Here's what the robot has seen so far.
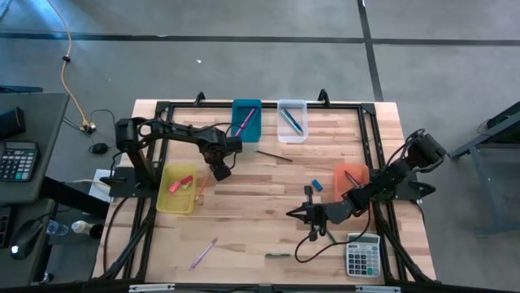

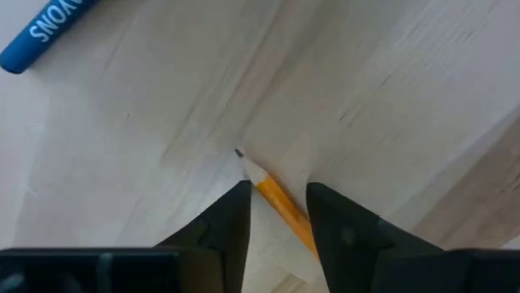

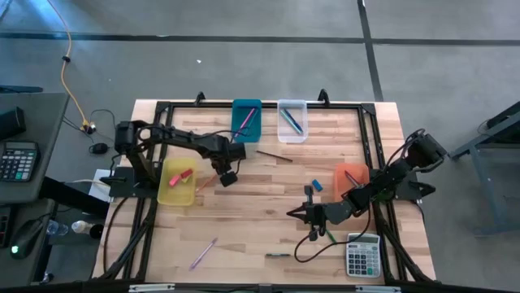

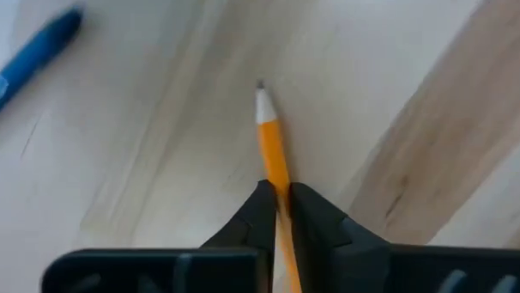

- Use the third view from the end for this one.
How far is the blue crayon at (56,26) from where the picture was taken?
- Close to 8.7 centimeters.
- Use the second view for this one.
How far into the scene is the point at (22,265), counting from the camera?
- Roughly 3.4 centimeters from the viewpoint.
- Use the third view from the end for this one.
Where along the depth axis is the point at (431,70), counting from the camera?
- Approximately 8.2 centimeters.
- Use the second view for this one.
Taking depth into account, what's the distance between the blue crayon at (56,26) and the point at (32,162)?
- Looks like 6.0 centimeters.
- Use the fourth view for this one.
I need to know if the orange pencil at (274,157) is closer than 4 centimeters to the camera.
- no
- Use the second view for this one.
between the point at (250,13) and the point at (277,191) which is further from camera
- The farther one is the point at (277,191).
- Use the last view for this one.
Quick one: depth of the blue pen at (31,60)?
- Estimated at 9.3 centimeters.
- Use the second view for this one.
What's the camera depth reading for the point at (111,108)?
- That's 9.9 centimeters.
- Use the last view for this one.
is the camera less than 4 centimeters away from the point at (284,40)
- no
